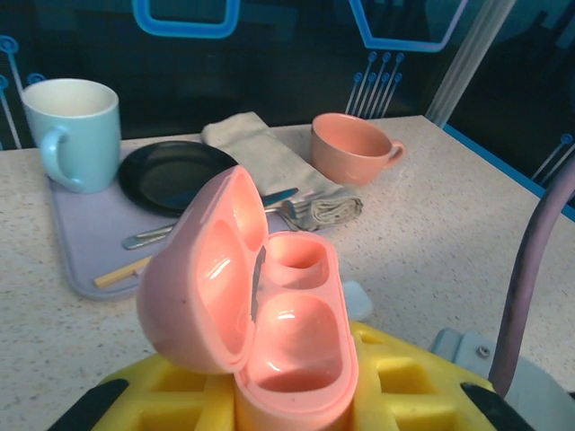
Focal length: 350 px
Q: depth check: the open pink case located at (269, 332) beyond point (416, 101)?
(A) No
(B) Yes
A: A
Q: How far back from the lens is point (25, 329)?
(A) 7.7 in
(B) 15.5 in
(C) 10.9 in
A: C
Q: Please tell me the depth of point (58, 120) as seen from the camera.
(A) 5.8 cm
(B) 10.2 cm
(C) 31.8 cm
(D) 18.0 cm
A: C
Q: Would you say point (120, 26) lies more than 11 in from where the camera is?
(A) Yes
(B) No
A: A
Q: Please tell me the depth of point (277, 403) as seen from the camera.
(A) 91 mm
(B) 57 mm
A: B
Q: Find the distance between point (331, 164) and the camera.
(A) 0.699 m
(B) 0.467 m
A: B
